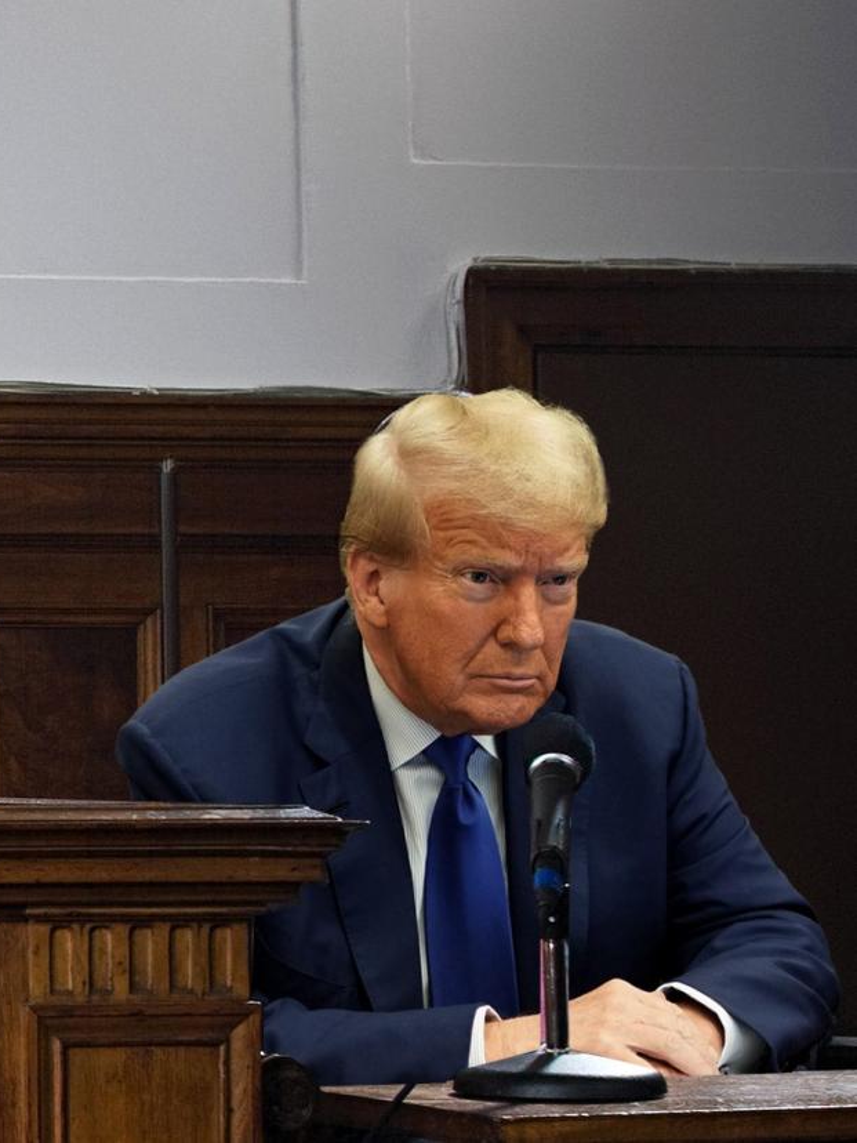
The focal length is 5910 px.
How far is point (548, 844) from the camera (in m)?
4.659
